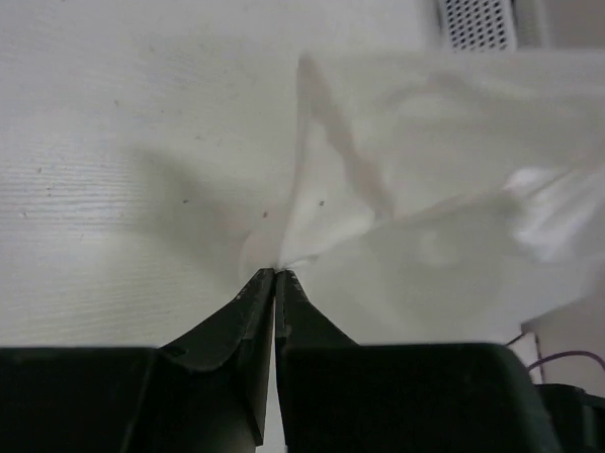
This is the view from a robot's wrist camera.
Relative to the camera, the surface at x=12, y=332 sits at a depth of 19 cm.
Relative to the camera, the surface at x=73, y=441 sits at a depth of 3 cm.
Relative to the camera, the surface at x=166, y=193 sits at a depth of 26 cm.
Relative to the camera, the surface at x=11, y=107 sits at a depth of 20 cm.
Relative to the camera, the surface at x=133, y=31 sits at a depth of 26 cm.
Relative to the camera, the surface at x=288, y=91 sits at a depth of 37 cm.
